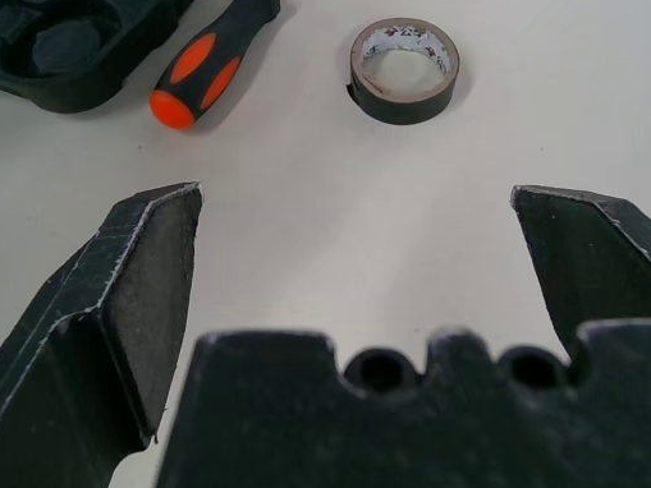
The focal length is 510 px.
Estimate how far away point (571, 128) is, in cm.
25.9
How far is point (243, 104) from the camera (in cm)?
27.2
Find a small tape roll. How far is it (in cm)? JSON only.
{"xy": [399, 33], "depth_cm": 27.8}
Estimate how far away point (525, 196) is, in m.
0.098
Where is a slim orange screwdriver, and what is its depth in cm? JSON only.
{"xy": [200, 73], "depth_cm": 24.9}
